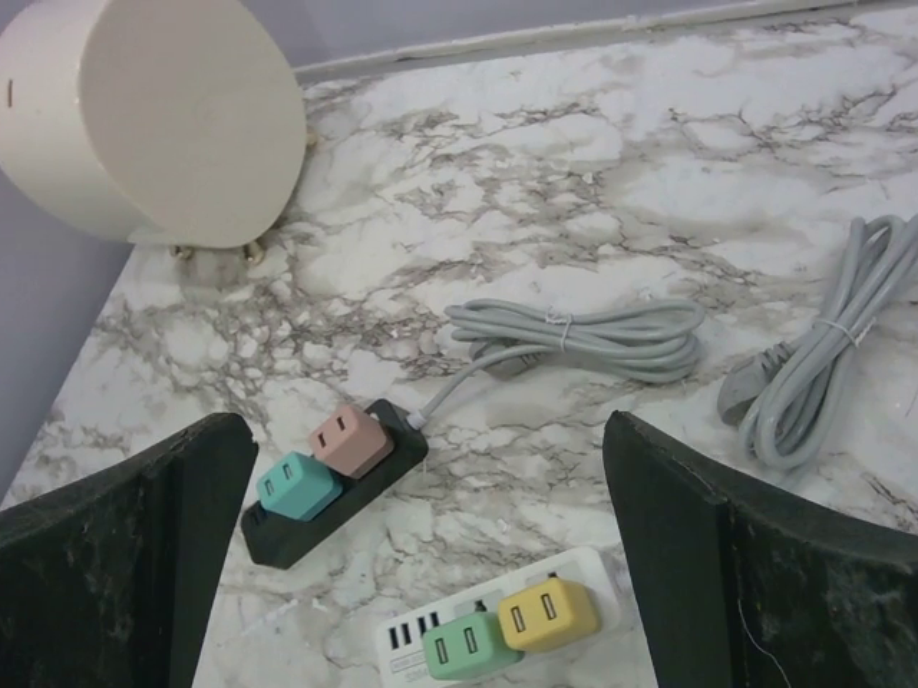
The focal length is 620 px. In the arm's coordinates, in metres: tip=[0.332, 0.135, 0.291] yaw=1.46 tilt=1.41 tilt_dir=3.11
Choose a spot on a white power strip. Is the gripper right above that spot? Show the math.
White power strip: pixel (585, 559)
Spot straight below the gripper: (651, 584)
Error right in the image ~ -0.030 m
Error up in the image ~ 0.013 m
Image right, in the arm's axes = (cos(yaw), sin(yaw)) = (cos(1.46), sin(1.46)) = (0.111, 0.994)
Image up, in the arm's axes = (-sin(yaw), cos(yaw)) = (-0.994, 0.111)
Move = error right * image right + error up * image up = -0.030 * (0.111, 0.994) + 0.013 * (-0.994, 0.111) = (-0.016, -0.028) m
New position = tip + move = (0.332, 0.135) + (-0.016, -0.028) = (0.316, 0.107) m
Distance to move = sqrt((-0.016)**2 + (-0.028)**2) = 0.032 m
Lined up (within 0.02 m)? 0.032 >= 0.02, so no
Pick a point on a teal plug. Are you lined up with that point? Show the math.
Teal plug: pixel (299, 486)
Spot straight below the gripper: (651, 584)
Error right in the image ~ -0.209 m
Error up in the image ~ 0.070 m
Image right, in the arm's axes = (cos(yaw), sin(yaw)) = (cos(1.46), sin(1.46)) = (0.111, 0.994)
Image up, in the arm's axes = (-sin(yaw), cos(yaw)) = (-0.994, 0.111)
Move = error right * image right + error up * image up = -0.209 * (0.111, 0.994) + 0.070 * (-0.994, 0.111) = (-0.093, -0.200) m
New position = tip + move = (0.332, 0.135) + (-0.093, -0.200) = (0.239, -0.065) m
Distance to move = sqrt((-0.093)**2 + (-0.200)**2) = 0.221 m
Lined up (within 0.02 m)? 0.221 >= 0.02, so no
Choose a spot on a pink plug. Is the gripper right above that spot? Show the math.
Pink plug: pixel (349, 440)
Spot straight below the gripper: (651, 584)
Error right in the image ~ -0.170 m
Error up in the image ~ 0.097 m
Image right, in the arm's axes = (cos(yaw), sin(yaw)) = (cos(1.46), sin(1.46)) = (0.111, 0.994)
Image up, in the arm's axes = (-sin(yaw), cos(yaw)) = (-0.994, 0.111)
Move = error right * image right + error up * image up = -0.170 * (0.111, 0.994) + 0.097 * (-0.994, 0.111) = (-0.115, -0.158) m
New position = tip + move = (0.332, 0.135) + (-0.115, -0.158) = (0.217, -0.023) m
Distance to move = sqrt((-0.115)**2 + (-0.158)**2) = 0.195 m
Lined up (within 0.02 m)? 0.195 >= 0.02, so no
